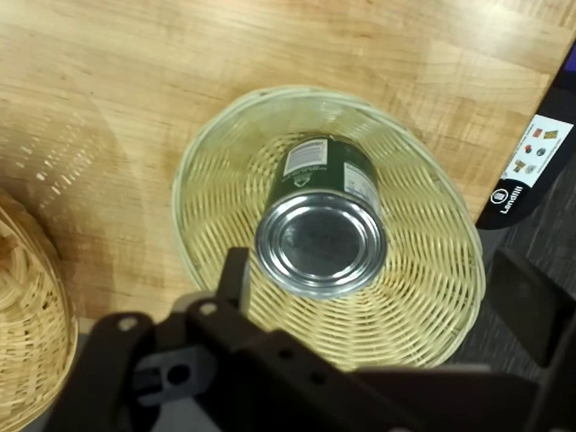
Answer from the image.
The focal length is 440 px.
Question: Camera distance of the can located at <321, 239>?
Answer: approx. 8.5 inches

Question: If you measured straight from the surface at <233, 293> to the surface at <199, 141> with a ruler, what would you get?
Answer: approx. 5.0 inches

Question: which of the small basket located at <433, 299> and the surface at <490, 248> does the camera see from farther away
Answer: the surface at <490, 248>

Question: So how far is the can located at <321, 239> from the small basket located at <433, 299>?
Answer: approx. 5.7 inches

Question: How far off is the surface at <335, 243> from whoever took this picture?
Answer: approx. 8.6 inches

